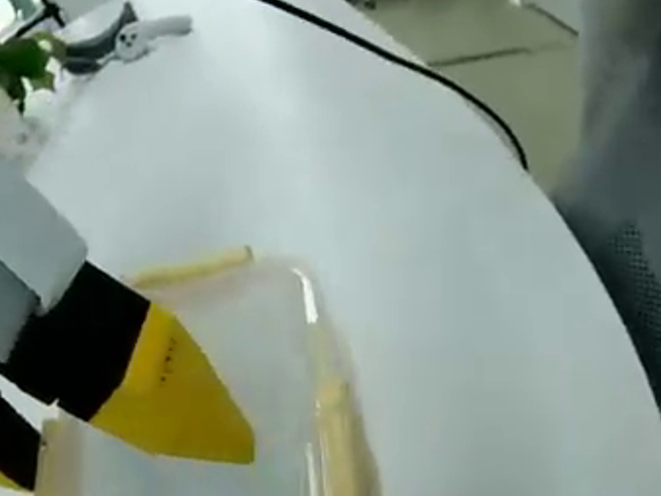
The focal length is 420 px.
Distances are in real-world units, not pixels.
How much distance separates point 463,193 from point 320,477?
0.18 m

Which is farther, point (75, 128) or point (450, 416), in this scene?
point (75, 128)

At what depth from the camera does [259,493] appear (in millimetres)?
162

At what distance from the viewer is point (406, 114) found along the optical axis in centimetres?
31.6

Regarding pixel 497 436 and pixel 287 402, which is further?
pixel 287 402

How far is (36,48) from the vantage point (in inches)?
16.18

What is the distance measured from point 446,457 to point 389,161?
192 mm

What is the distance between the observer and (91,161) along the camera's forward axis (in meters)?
0.39

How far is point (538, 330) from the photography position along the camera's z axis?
190 millimetres

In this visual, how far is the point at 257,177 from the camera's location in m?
0.30

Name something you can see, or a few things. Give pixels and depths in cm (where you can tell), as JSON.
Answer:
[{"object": "black cable", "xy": [338, 26]}, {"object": "smooth white desk", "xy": [279, 144], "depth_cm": 32.2}]

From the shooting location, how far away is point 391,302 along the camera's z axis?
21.5 centimetres

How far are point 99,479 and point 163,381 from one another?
0.16 meters

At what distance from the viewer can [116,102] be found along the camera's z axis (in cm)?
47.6

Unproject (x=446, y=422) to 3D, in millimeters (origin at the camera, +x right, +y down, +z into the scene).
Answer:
(55, 75, 171)

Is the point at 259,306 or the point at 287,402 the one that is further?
the point at 259,306

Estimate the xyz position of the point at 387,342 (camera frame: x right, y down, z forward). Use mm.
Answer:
(29, 45, 202)

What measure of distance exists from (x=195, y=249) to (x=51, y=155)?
335mm
